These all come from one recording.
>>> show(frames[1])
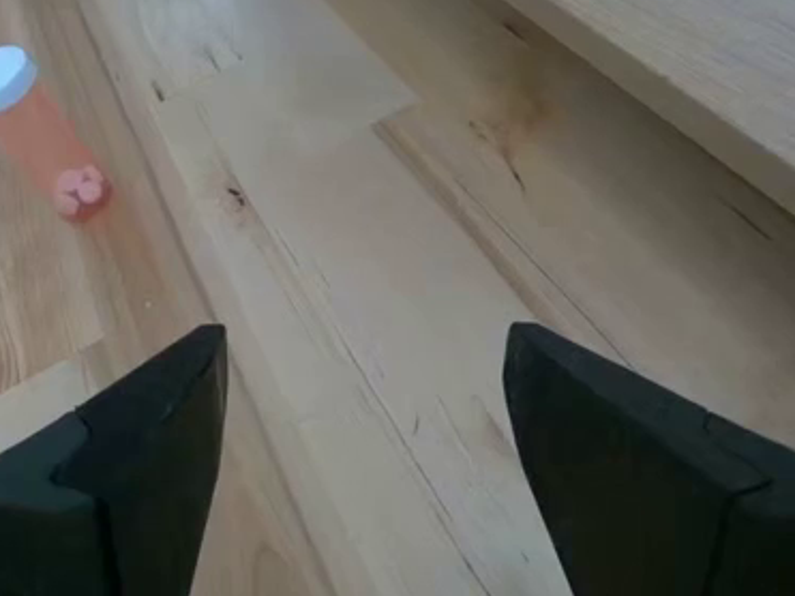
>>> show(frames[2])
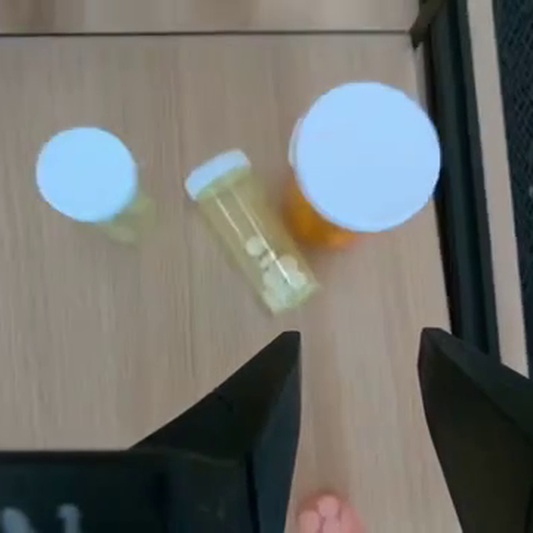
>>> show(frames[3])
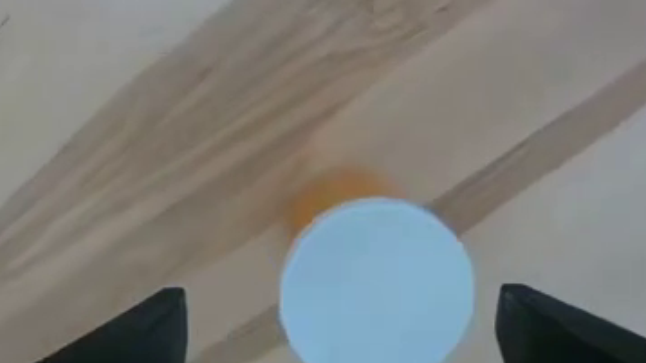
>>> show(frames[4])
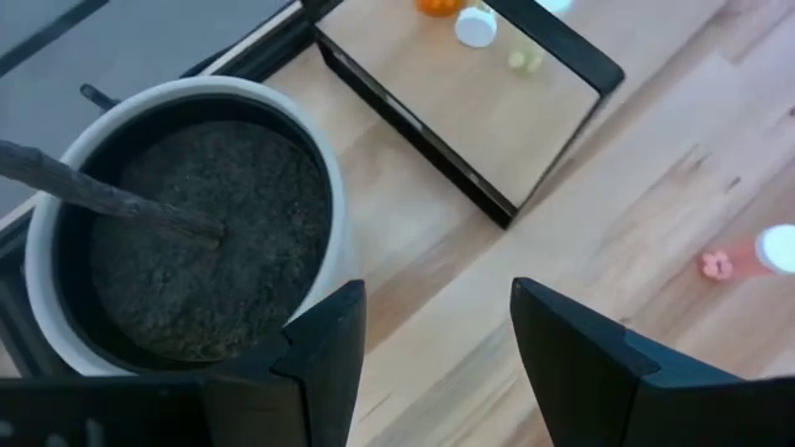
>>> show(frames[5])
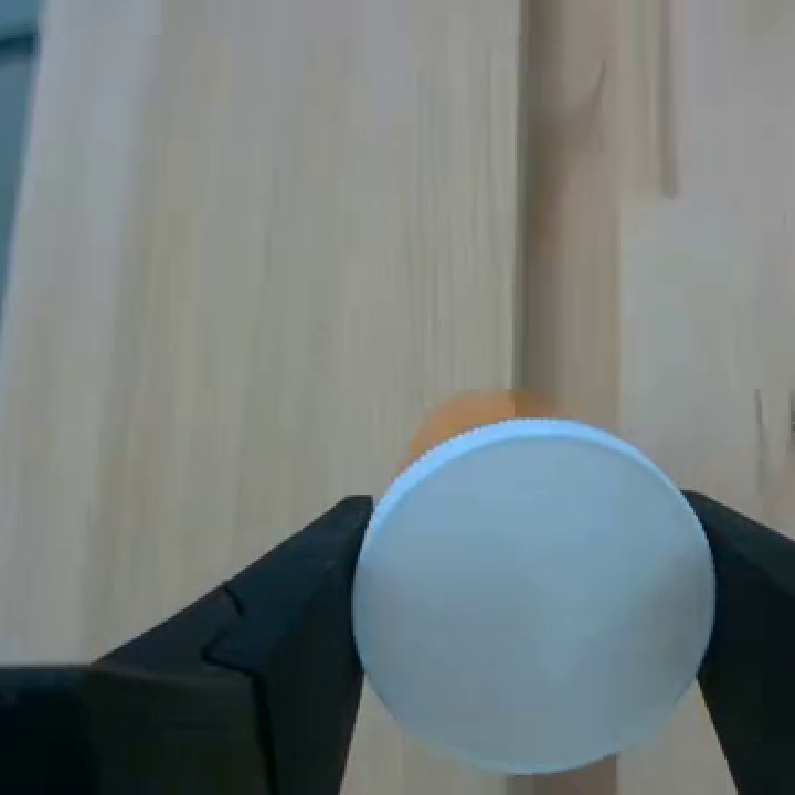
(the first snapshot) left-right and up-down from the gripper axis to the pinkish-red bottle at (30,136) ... Left by 0.104 meters; up by 0.004 meters
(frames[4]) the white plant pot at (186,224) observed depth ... 0.159 meters
